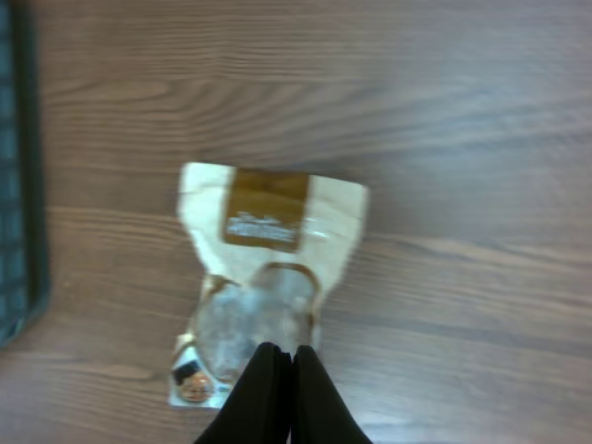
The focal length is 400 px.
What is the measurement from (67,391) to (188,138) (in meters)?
0.310

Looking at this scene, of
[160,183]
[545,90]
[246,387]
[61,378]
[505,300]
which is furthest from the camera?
[61,378]

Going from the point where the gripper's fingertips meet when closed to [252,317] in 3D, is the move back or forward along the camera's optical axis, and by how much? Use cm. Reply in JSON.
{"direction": "forward", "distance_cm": 25.1}

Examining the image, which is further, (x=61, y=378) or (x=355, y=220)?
(x=61, y=378)

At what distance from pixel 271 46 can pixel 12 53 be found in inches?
9.19

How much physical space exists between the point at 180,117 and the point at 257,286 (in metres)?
0.167

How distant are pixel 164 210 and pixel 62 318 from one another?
174 mm

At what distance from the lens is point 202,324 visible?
0.359 metres

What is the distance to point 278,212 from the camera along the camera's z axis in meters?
0.310

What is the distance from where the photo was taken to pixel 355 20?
0.321m

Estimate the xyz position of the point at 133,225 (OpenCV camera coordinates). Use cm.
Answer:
(-15.8, 0.3, 38.5)

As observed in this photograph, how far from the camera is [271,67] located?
1.112 feet

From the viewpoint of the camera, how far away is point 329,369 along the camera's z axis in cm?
36.3

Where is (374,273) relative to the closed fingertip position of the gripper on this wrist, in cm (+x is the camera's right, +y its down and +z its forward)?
(7.0, 1.0, 24.9)

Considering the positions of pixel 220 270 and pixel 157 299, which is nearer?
pixel 220 270

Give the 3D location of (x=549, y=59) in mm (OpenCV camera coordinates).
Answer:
(186, -119, 297)

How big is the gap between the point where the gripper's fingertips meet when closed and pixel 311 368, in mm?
18

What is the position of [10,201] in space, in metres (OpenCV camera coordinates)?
(-0.255, -0.018, 0.347)

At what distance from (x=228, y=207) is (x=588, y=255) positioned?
281mm

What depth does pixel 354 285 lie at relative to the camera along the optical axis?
0.348 m

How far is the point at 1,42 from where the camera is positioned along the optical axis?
1.096 ft

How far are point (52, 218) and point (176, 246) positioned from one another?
0.466 ft

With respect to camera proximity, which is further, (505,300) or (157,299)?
(157,299)

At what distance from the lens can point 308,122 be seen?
1.111ft

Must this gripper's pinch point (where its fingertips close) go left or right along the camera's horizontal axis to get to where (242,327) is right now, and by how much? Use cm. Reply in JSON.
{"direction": "left", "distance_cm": 4.4}

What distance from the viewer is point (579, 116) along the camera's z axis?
0.978ft

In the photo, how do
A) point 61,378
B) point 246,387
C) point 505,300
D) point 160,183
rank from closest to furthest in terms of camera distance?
1. point 246,387
2. point 505,300
3. point 160,183
4. point 61,378
